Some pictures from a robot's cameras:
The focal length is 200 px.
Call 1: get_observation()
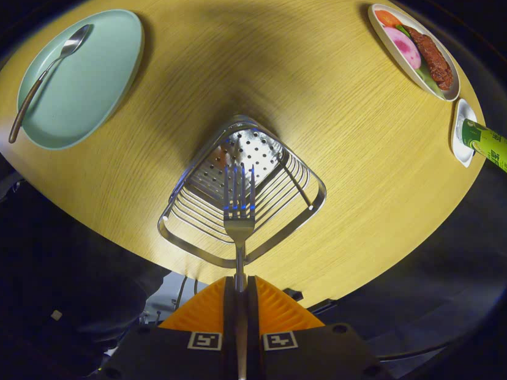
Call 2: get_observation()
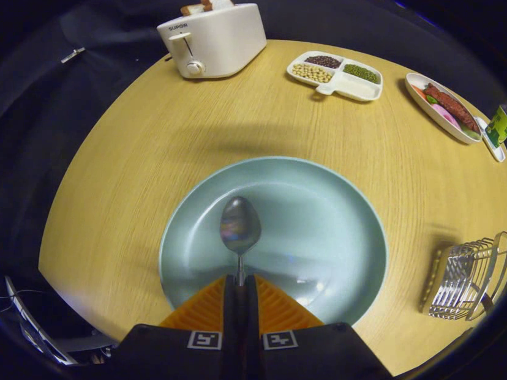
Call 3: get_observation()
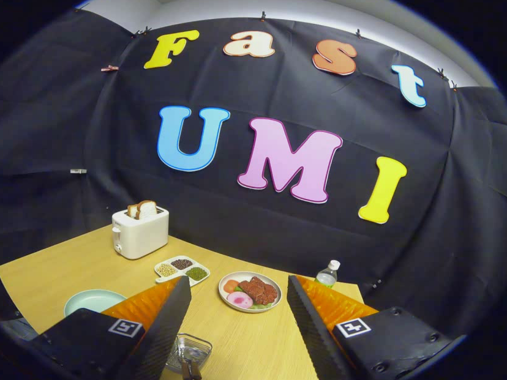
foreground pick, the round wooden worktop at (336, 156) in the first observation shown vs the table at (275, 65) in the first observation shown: the table
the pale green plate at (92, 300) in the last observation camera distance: 30.3 centimetres
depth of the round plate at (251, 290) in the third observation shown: 51.6 centimetres
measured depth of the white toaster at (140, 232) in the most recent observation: 58.6 centimetres
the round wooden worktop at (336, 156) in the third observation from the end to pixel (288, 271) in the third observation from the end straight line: 21.8 centimetres
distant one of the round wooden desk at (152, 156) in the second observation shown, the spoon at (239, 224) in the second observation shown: the round wooden desk
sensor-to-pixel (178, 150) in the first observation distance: 19.5 centimetres
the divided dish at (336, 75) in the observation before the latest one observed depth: 26.2 centimetres
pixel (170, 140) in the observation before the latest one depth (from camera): 26.4 centimetres
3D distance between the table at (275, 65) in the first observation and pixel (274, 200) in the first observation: 17.0 centimetres
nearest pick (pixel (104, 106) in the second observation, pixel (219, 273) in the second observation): pixel (219, 273) in the second observation
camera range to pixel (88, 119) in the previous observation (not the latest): 55.8 centimetres
